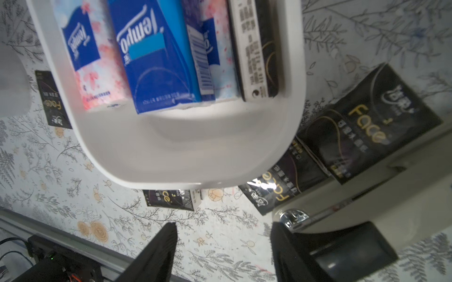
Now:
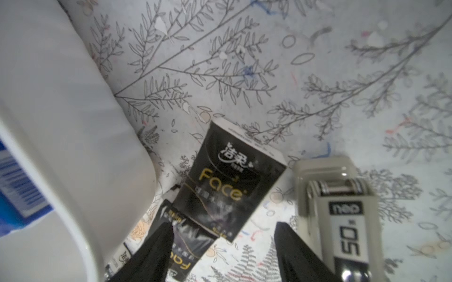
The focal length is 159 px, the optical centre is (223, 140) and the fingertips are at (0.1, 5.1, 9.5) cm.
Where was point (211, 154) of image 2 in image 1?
[375, 92]
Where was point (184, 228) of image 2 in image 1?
[302, 159]
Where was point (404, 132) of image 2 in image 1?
out of view
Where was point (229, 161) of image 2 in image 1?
[390, 103]
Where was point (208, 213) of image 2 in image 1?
[339, 149]
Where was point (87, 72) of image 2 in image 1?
out of view
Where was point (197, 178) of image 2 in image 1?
[346, 112]
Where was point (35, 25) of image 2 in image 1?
out of view
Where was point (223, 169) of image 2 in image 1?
[379, 109]
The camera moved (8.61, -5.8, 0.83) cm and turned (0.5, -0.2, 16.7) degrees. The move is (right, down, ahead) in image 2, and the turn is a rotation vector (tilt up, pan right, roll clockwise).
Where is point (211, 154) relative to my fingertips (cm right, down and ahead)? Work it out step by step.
Match in image 1: (375, 92)
Lens distortion: small
Without the rotation = (375, 92) rotated by (-0.5, 0.2, -16.7) degrees = (355, 52)
Shift in x = 355 − 211 = 144 px
Pixels from centre = 355 − 223 = 132 px
Depth = (focal length × move right − pixels from centre × move ahead) / shift = (159 × 8.61 − 132 × 0.83) / 144 = (1368.99 − 109.56) / 144 = 1259.43 / 144 = 8.7 cm
Right of the camera = (x − centre x) × depth / focal length = (211 − 223) × 8.7 / 159 = -0.7 cm
Down from the camera = (y − centre y) × depth / focal length = (154 − 140) × 8.7 / 159 = 0.8 cm
From the fingertips = (right, down, depth) − fingertips = (-0.7, 0.8, 8.7) − (0.1, 5.1, 9.5) = (-0.8, -4.3, -0.8) cm
If I closed now, would that point be between the fingertips? no
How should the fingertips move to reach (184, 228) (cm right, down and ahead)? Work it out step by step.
Match in image 1: (302, 159)
Lens distortion: small
Without the rotation = (302, 159) rotated by (-0.5, 0.2, -16.7) degrees = (305, 137)
Shift in x = 305 − 184 = 121 px
Pixels from centre = 305 − 223 = 82 px
Depth = (focal length × move right − pixels from centre × move ahead) / shift = (159 × 8.61 − 82 × 0.83) / 121 = (1368.99 − 68.06) / 121 = 1300.93 / 121 = 10.8 cm
Right of the camera ≈ -2.6 cm
Down from the camera ≈ 5.6 cm
From the fingertips = (right, down, depth) − fingertips = (-2.6, 5.6, 10.8) − (0.1, 5.1, 9.5) = (-2.7, 0.5, 1.3) cm
If I closed now, would that point be between the fingertips? maybe
